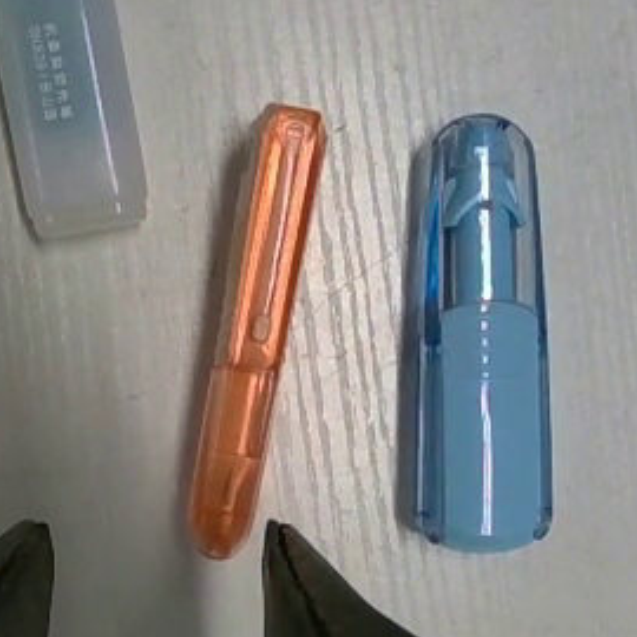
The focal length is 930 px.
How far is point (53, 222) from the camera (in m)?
0.178
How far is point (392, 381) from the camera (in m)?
0.190
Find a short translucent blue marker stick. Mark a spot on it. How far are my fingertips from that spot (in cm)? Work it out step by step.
Where the fingertips would meet: at (154, 546), depth: about 14.9 cm
Short translucent blue marker stick: at (480, 277), depth: about 17.6 cm
Forward = object depth - fingertip depth = 17.6 - 14.9 = 2.7 cm
Right of the fingertips: about 6.1 cm
Down from the fingertips: about -4.8 cm
Straight-line distance = sqrt(forward^2 + right^2 + down^2) = sqrt(2.7^2 + 6.1^2 + (-4.8)^2) = 8.2 cm
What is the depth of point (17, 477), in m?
0.188
